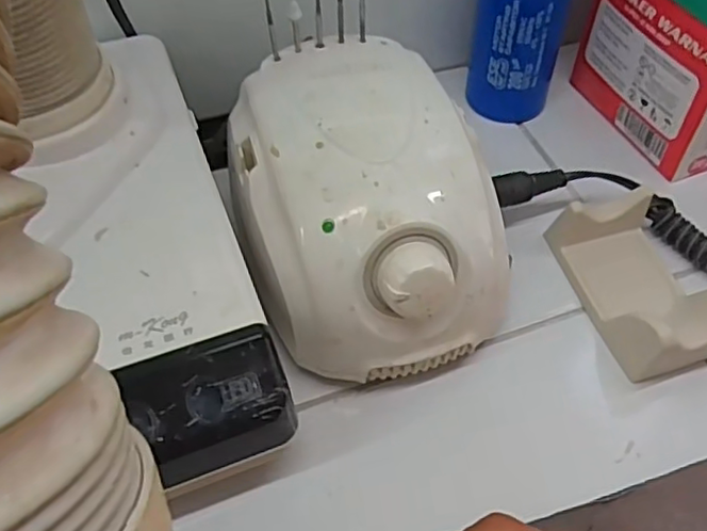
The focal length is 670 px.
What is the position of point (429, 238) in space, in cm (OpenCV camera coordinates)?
(2.9, -1.0, 25.3)

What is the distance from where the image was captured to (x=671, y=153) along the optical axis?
35.4 cm

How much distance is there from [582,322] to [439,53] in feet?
0.63

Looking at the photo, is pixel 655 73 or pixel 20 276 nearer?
pixel 20 276

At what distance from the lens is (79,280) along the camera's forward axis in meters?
0.24

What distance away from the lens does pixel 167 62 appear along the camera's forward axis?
32.1 centimetres

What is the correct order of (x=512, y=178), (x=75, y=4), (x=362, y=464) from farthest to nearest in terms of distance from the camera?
(x=512, y=178) → (x=362, y=464) → (x=75, y=4)

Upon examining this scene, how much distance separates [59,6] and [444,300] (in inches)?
6.62

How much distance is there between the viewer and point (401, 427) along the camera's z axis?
0.919ft

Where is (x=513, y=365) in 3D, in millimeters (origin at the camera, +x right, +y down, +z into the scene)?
(72, 45, 294)

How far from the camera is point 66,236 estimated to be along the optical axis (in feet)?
0.82

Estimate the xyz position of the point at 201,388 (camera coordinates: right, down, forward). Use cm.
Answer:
(-4.9, 4.0, 22.1)

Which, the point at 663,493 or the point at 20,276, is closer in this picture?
the point at 20,276

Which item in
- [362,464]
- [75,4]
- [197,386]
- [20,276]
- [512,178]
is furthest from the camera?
[512,178]

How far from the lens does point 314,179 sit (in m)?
0.26

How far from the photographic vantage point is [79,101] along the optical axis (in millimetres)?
263

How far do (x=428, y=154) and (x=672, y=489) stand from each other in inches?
6.42

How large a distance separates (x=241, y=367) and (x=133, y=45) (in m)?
0.18

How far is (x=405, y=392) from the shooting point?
0.945ft

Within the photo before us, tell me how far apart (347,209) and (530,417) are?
0.12 meters

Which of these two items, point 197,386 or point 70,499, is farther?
point 197,386

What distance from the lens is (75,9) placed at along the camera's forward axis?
24.8 cm
